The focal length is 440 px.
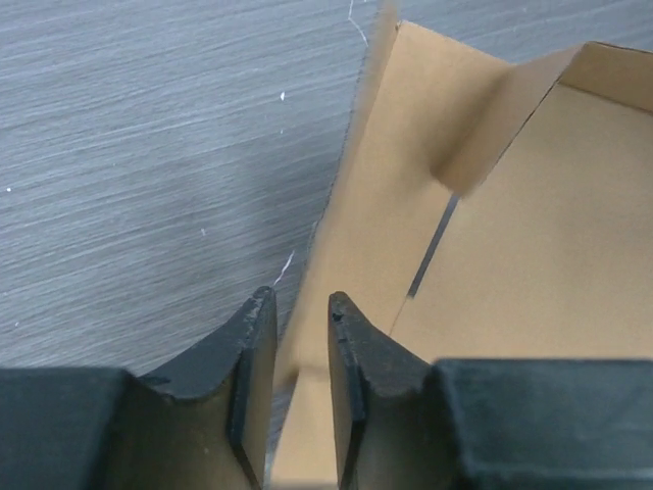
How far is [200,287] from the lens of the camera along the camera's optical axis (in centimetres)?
26.4

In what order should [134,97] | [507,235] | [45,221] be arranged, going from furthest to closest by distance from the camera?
[134,97] > [45,221] > [507,235]

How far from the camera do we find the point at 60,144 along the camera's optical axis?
0.27 metres

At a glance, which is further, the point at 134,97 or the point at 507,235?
the point at 134,97

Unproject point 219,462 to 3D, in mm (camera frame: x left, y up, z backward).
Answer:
(15, -31, -62)

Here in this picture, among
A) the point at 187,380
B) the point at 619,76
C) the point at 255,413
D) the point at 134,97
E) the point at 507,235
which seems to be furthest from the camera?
the point at 134,97

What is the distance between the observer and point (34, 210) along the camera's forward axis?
0.26 meters

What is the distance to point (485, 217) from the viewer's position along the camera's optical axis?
0.732ft

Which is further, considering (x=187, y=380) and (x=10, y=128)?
(x=10, y=128)

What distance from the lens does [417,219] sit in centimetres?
22.4

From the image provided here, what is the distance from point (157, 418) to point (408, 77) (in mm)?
185

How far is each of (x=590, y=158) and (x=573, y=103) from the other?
0.03 m

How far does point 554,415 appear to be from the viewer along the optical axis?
32 mm

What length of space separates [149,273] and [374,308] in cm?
13.6

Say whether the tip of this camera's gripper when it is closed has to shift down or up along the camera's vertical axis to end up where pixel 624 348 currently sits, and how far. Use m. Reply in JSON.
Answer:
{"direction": "down", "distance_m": 0.035}

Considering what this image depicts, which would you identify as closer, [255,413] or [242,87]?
[255,413]

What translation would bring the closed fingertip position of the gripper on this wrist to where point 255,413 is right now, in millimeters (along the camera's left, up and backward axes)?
(6, -18, 53)

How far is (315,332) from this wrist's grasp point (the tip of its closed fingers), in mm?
99

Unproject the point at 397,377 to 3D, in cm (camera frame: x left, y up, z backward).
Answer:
(-1.2, -2.3, -7.8)

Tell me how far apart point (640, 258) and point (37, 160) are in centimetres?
34.5

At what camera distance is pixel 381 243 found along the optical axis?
226 millimetres

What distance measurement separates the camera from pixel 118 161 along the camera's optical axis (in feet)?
0.90

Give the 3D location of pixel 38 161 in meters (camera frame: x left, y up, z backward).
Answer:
(0.180, 0.052, -0.266)

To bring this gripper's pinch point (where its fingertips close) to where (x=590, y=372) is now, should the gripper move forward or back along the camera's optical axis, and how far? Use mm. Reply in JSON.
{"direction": "back", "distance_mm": 114}

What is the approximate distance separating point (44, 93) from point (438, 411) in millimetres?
329

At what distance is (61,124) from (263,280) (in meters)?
0.17

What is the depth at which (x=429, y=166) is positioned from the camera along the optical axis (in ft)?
0.70
